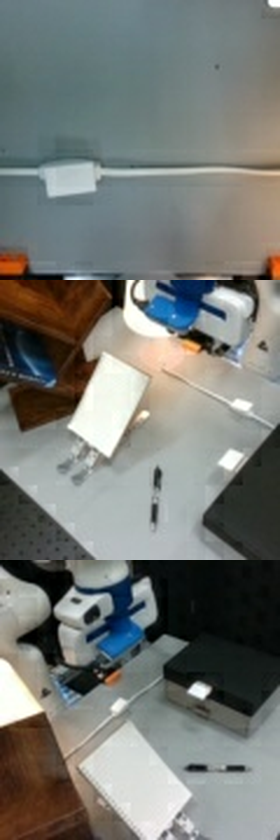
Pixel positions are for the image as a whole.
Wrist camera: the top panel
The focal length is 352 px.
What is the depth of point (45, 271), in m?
0.394
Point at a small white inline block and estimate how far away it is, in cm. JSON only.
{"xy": [69, 178], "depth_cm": 32.2}
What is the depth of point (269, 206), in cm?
35.9
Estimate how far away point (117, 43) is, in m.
0.305
